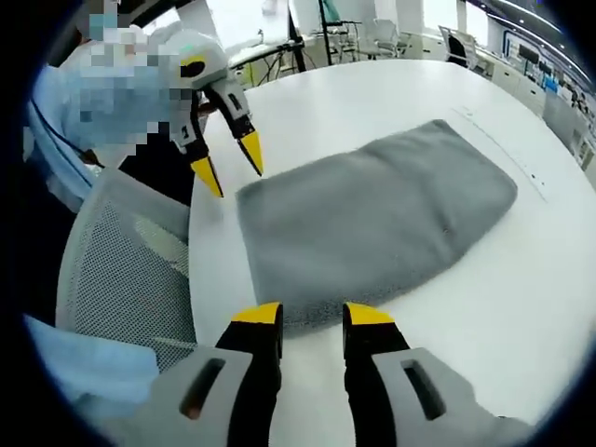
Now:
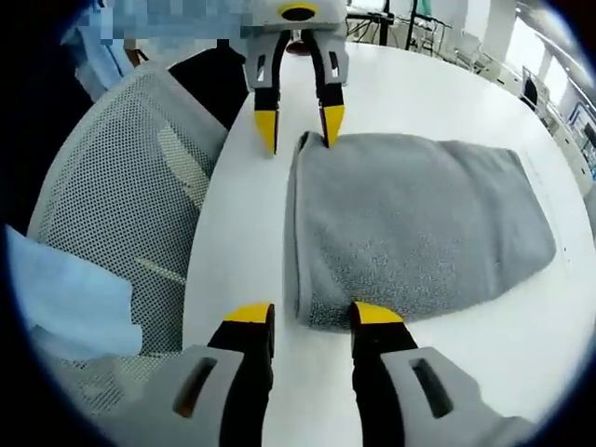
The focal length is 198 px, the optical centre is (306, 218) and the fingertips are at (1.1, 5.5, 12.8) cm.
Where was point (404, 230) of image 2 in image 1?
[344, 241]
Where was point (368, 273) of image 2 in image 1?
[320, 286]
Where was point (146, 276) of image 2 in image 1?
[163, 348]
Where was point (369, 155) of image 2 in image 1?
[298, 188]
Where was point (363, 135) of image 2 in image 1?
[292, 171]
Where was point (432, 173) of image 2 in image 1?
[357, 182]
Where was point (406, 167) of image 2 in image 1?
[332, 186]
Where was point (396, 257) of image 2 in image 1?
[342, 265]
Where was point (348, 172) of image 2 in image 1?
[284, 211]
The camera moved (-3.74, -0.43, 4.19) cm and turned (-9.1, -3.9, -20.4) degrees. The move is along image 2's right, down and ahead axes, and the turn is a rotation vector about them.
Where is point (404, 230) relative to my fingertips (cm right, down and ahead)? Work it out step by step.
Match in image 1: (344, 241)
Lens distortion: too large to triangulate
Depth ≈ 14.8 cm
Right of the camera ≈ 8.0 cm
Down from the camera ≈ 1.0 cm
Offset = (right, down, depth) - fingertips = (8.0, 1.0, 14.8) - (1.1, 5.5, 12.8) = (6.9, -4.5, 2.0) cm
If I closed now, would that point be between the fingertips? no
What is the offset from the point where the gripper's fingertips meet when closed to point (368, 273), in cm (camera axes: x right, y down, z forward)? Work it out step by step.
Match in image 1: (320, 286)
Lens distortion: too large to triangulate
Depth ≈ 13.4 cm
Right of the camera ≈ 4.5 cm
Down from the camera ≈ 4.0 cm
Offset = (right, down, depth) - fingertips = (4.5, 4.0, 13.4) - (1.1, 5.5, 12.8) = (3.4, -1.5, 0.6) cm
If I closed now, would that point be between the fingertips? maybe
